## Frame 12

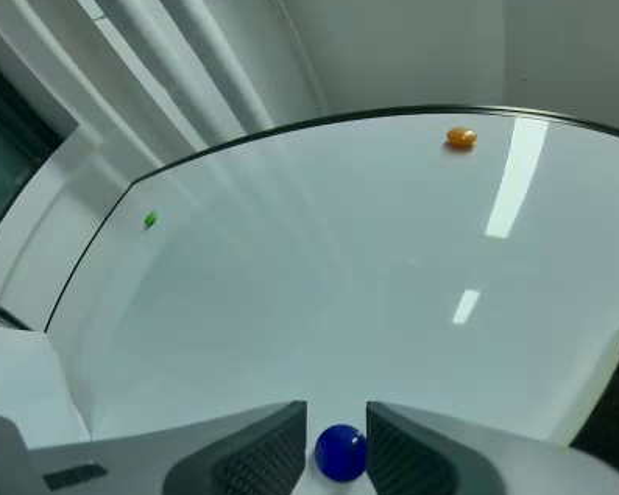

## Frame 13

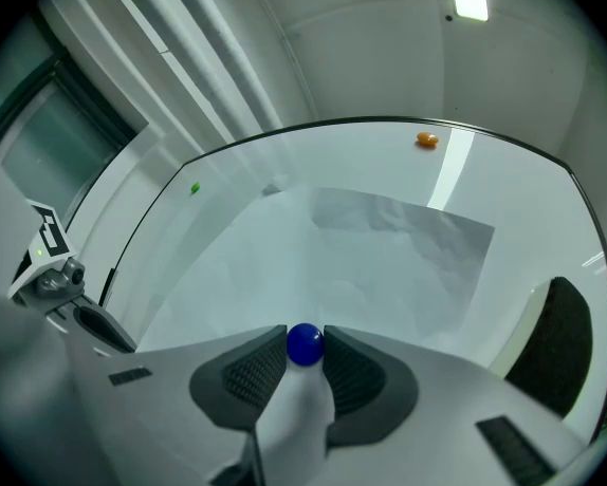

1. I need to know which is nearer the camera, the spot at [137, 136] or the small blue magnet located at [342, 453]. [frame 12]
The small blue magnet located at [342, 453]
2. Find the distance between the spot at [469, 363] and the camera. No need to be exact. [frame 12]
Approx. 4 in
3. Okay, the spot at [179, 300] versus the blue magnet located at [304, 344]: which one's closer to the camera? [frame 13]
The blue magnet located at [304, 344]
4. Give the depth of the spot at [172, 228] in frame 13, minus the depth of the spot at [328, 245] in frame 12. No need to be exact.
4 in
